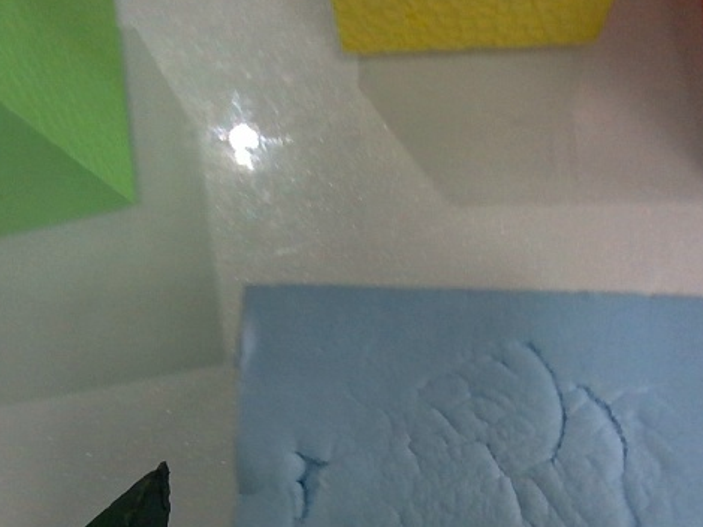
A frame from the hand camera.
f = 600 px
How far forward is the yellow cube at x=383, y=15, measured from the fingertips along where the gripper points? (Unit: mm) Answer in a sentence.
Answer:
In the gripper's forward direction, the gap from the tips to the yellow cube measures 80 mm.
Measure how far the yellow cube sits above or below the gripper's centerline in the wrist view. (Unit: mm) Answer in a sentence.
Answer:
The up/down move of the end effector in its own frame that lines it up with the yellow cube is 67 mm up.
